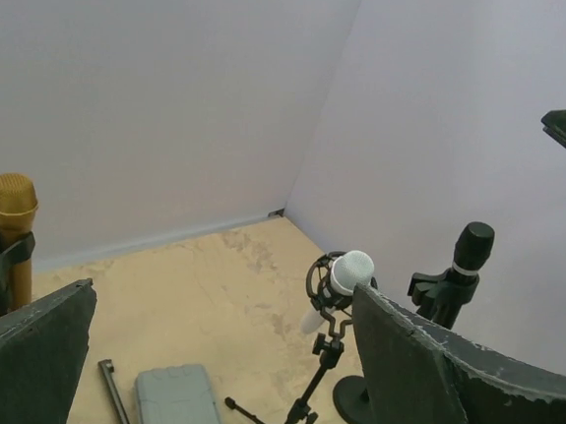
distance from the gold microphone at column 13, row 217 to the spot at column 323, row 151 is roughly 85 centimeters
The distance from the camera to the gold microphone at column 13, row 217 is 43 centimeters.
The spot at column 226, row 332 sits 84 centimeters from the camera.
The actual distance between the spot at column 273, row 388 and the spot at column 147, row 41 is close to 66 centimeters.
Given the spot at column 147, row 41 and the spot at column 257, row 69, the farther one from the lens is the spot at column 257, row 69.
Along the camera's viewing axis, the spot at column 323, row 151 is 116 centimeters out.
